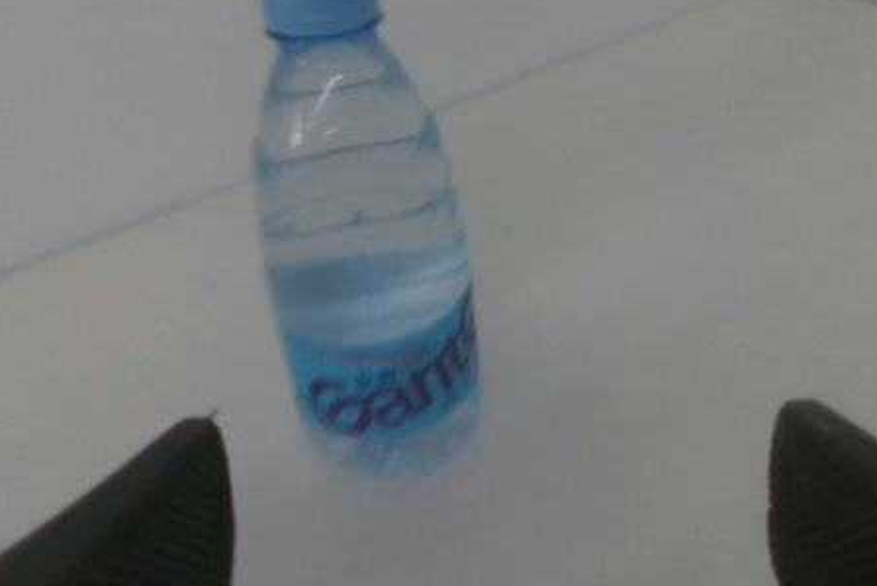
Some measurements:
The depth of the bottle located at x=367, y=230 is 26cm.
Laterally, the bottle located at x=367, y=230 lies away from the gripper tips by 3cm left.
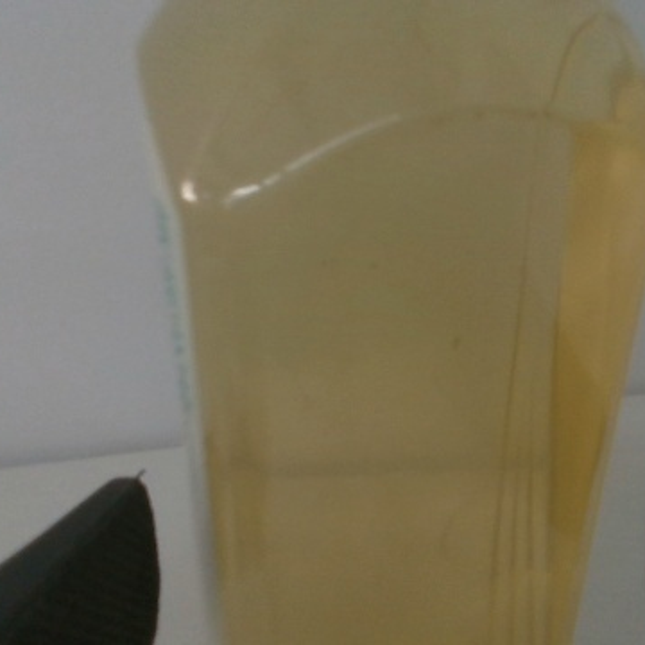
The depth of the yellow bottle located at x=402, y=307 is 25cm.
